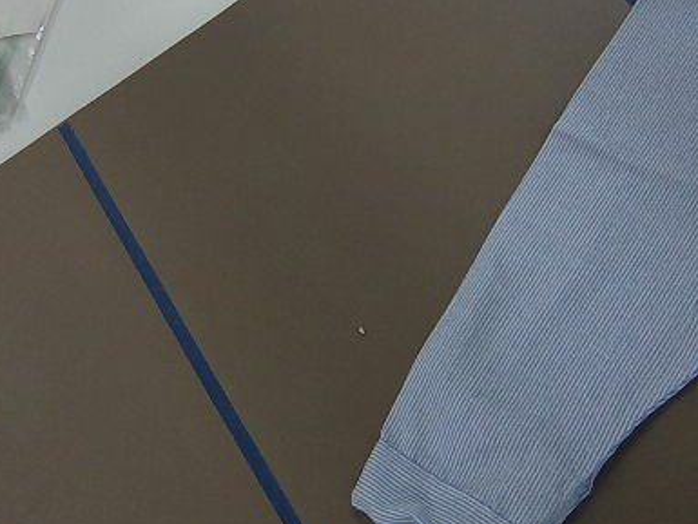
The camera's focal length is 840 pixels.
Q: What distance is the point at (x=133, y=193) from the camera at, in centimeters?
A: 63.9 centimeters.
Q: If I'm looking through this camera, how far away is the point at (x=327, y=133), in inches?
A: 24.3 inches.
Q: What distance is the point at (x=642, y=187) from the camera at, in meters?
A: 0.549 meters.
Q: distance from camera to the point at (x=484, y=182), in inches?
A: 22.7 inches.
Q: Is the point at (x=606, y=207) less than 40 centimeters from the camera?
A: No.
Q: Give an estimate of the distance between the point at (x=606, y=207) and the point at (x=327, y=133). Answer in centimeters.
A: 20.6 centimeters.
